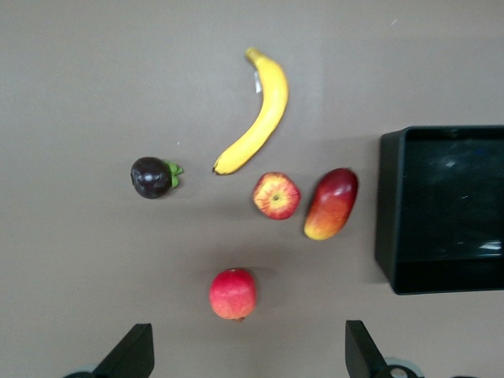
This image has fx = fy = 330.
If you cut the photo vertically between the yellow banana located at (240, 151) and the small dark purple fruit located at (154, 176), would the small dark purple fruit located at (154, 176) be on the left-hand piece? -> yes
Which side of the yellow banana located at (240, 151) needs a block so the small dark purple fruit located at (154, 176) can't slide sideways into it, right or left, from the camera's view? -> left
